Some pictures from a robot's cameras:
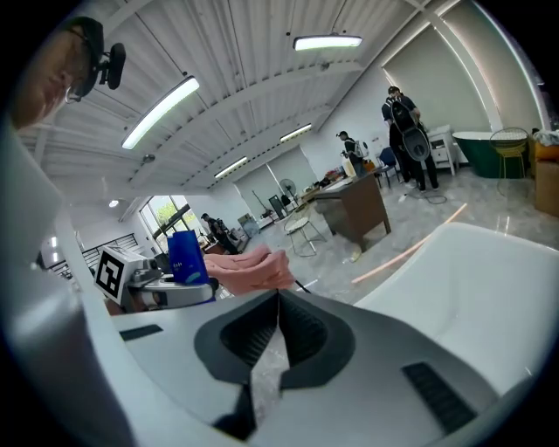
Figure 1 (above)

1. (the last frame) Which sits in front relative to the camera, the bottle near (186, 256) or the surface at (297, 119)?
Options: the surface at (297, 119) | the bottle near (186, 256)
the bottle near (186, 256)
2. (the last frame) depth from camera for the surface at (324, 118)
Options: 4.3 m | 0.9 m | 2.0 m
4.3 m
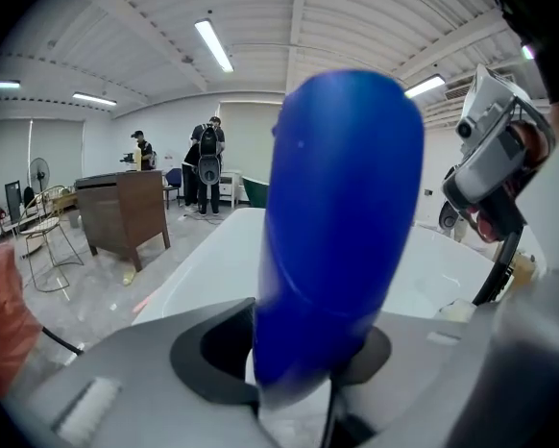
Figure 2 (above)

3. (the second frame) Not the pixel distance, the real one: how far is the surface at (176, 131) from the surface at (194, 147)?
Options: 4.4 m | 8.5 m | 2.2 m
2.2 m
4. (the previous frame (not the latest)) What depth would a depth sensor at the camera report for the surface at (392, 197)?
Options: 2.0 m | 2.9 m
2.0 m
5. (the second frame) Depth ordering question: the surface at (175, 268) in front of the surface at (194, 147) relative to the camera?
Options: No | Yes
Yes
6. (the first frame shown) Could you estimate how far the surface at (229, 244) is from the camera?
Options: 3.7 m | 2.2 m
3.7 m
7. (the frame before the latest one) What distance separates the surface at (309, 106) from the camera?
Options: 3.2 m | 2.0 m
3.2 m
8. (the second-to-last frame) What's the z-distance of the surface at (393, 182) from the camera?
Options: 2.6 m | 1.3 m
2.6 m
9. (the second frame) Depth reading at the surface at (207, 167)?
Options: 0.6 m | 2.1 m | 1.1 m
2.1 m
